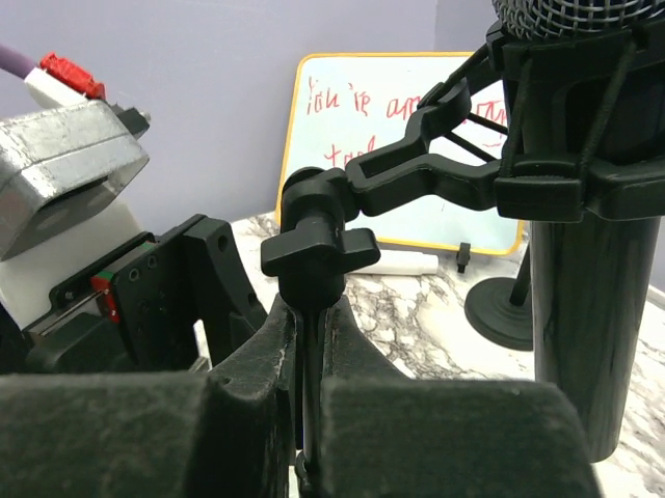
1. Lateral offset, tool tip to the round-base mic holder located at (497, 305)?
Right 19.8 centimeters
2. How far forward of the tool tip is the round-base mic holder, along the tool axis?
Around 18.0 centimeters
